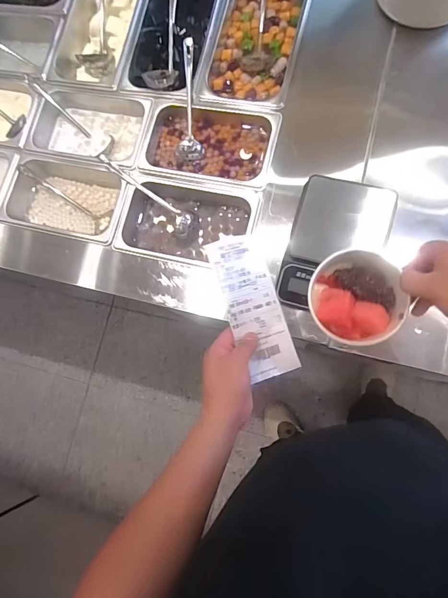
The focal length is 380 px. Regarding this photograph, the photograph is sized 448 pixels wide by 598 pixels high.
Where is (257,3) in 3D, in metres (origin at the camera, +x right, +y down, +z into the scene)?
(0.066, -0.583, 0.749)

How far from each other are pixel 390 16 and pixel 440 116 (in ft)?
0.663

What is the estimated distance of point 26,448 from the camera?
1.423 meters

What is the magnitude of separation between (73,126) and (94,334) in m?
0.888

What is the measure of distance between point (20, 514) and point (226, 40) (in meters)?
1.508

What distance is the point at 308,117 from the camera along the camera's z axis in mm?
708

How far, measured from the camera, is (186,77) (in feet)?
2.319

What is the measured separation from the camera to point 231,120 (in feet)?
2.468

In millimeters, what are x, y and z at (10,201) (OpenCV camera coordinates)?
(-428, -195, 763)

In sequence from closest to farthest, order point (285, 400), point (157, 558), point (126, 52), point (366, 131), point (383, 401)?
point (157, 558)
point (366, 131)
point (126, 52)
point (383, 401)
point (285, 400)

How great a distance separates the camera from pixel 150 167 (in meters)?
0.731

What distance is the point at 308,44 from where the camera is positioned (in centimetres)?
70.2

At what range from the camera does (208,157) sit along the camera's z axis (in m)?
0.745

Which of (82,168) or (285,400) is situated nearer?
(82,168)

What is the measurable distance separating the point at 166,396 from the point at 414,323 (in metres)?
1.039

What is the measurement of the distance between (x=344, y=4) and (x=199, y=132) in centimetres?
34.5

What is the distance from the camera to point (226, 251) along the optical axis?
506 millimetres

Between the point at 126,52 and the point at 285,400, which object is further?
the point at 285,400

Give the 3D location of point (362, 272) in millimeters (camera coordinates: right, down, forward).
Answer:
(169, -32, 464)

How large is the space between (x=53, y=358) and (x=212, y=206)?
1.093m

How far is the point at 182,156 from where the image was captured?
0.740 metres

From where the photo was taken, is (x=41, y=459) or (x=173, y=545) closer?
(x=173, y=545)

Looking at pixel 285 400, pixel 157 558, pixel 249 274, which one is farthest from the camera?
pixel 285 400
